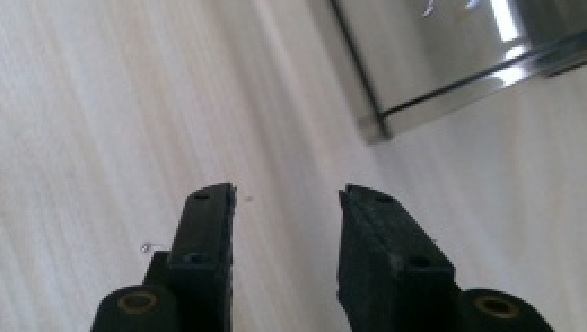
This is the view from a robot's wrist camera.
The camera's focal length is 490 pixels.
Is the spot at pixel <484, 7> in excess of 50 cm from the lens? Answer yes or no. no
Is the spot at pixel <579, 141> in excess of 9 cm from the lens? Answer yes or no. yes
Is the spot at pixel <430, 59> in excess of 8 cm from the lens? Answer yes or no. yes
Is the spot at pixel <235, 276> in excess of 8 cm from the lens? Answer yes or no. yes
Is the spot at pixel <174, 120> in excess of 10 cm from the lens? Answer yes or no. yes
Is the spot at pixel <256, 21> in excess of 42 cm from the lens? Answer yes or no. no
